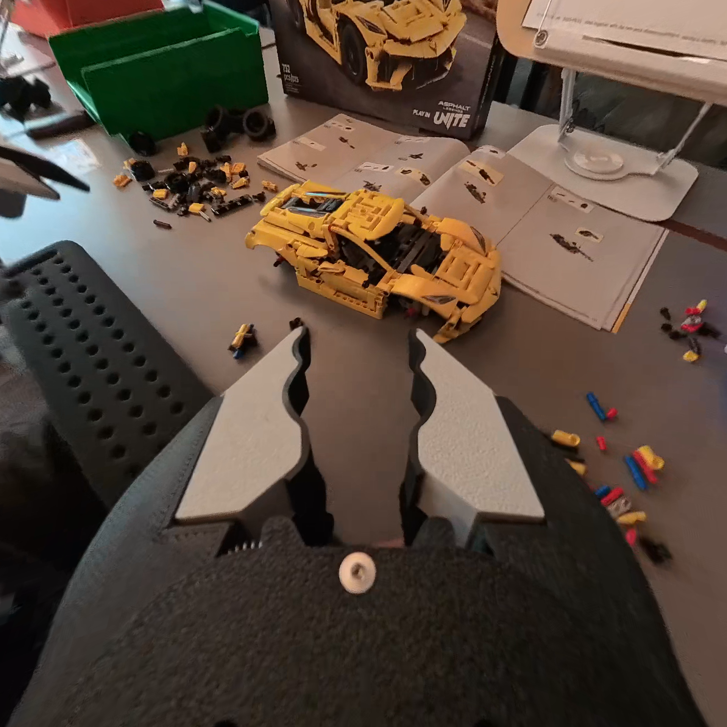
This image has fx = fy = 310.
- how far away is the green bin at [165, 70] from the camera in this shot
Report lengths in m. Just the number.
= 0.458
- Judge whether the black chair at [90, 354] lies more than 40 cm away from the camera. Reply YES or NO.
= NO
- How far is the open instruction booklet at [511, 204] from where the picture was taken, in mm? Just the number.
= 381
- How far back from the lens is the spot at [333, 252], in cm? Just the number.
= 30.5
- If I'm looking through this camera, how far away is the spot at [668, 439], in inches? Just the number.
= 9.5
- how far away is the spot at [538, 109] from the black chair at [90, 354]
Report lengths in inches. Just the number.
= 97.4
